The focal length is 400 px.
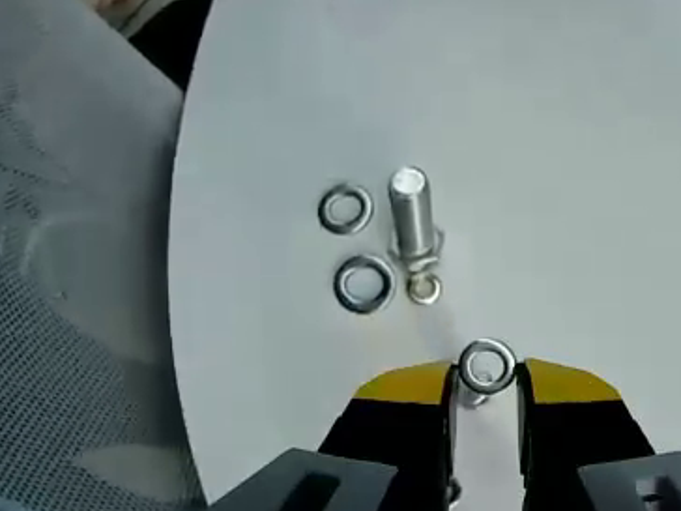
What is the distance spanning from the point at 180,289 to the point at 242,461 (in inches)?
4.65

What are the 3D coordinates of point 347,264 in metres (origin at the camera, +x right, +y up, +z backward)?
(0.004, -0.005, -0.236)

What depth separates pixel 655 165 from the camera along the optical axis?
21.3 cm

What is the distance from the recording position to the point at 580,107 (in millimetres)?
252

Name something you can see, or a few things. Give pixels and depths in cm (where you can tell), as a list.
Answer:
- short metal cylinder (410, 218): 18.4 cm
- white table (629, 148): 22.5 cm
- mesh chair (12, 225)
- small metal washer (487, 365): 12.2 cm

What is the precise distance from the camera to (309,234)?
0.833ft

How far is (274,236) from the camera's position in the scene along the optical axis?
0.26m

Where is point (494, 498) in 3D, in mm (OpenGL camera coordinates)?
(64, -127, -163)

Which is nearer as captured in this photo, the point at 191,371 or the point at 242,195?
the point at 191,371

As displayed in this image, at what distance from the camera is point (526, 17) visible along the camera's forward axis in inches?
12.50

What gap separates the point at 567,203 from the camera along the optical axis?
220 mm

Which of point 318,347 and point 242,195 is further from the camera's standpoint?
point 242,195

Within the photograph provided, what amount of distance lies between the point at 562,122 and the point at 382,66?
0.16 m

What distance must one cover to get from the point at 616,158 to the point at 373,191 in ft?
0.58

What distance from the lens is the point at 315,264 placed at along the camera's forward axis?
0.800ft

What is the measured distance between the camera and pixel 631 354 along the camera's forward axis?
0.562ft

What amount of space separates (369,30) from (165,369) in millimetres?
349

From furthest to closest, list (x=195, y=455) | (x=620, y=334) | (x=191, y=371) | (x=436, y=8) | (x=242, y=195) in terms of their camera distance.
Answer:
(x=436, y=8)
(x=242, y=195)
(x=191, y=371)
(x=195, y=455)
(x=620, y=334)
